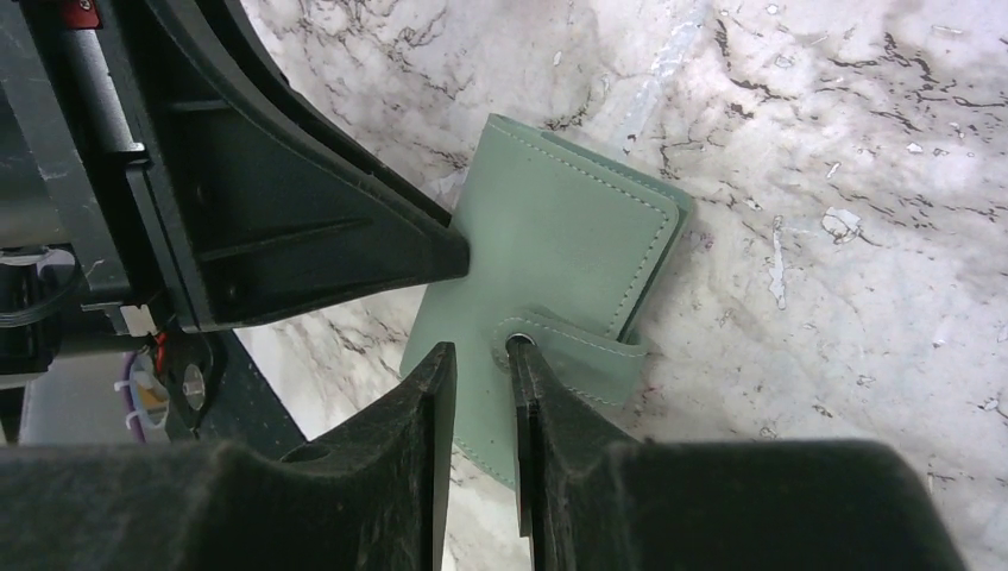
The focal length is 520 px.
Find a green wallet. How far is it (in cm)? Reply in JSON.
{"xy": [568, 223], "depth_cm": 15.0}
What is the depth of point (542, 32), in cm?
17.2
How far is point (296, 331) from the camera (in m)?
0.273
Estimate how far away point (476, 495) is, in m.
0.200
